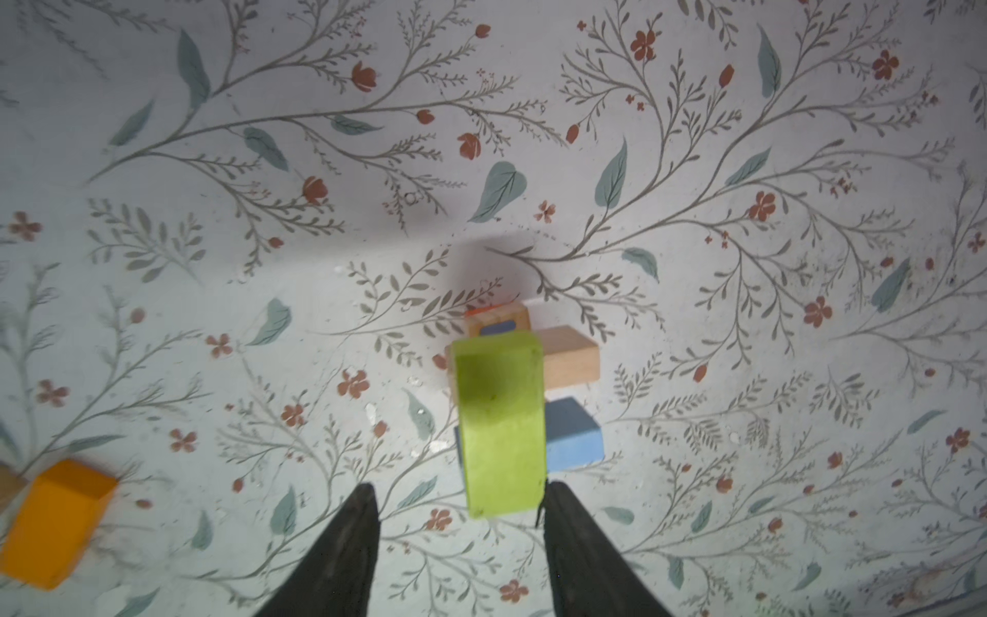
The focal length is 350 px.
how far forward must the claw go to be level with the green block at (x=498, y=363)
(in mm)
32 mm

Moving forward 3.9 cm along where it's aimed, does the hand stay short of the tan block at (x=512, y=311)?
yes

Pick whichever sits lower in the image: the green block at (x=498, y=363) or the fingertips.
the fingertips

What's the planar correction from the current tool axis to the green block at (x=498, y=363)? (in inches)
right 0.5 in, then up 0.8 in

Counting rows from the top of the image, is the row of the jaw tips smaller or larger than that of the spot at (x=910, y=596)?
smaller

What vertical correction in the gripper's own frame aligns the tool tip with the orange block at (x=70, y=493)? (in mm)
down 66 mm

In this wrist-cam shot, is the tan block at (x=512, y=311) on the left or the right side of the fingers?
right

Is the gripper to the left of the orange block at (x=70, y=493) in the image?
no

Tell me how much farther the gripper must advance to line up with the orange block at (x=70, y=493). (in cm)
5.3 cm

